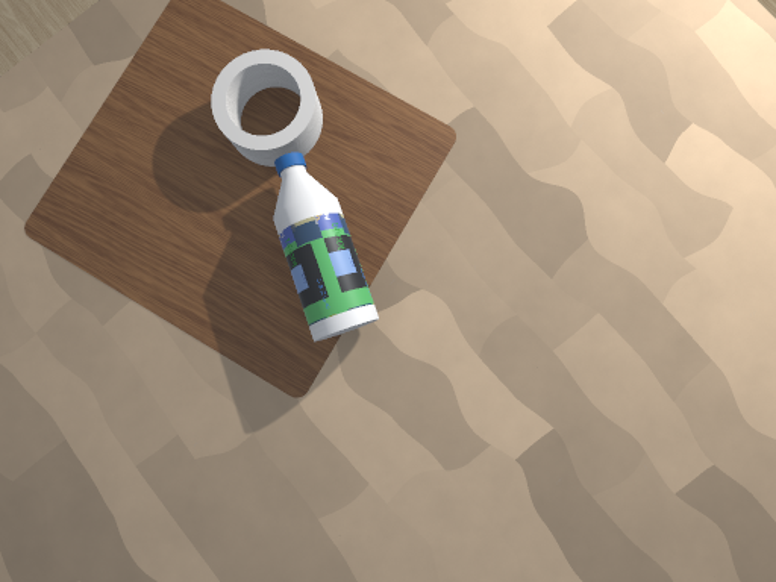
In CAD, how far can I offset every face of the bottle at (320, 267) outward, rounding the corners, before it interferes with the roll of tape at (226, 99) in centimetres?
0.9
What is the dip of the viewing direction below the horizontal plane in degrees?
84
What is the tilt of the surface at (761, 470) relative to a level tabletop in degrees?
0
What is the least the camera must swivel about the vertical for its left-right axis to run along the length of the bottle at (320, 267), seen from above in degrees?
71
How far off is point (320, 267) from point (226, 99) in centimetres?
20.3
